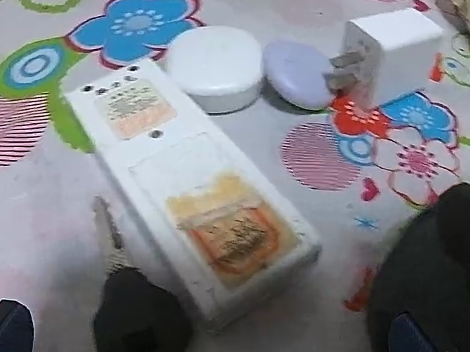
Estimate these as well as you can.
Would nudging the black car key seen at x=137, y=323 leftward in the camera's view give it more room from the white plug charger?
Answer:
yes
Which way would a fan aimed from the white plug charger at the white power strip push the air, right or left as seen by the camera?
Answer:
left
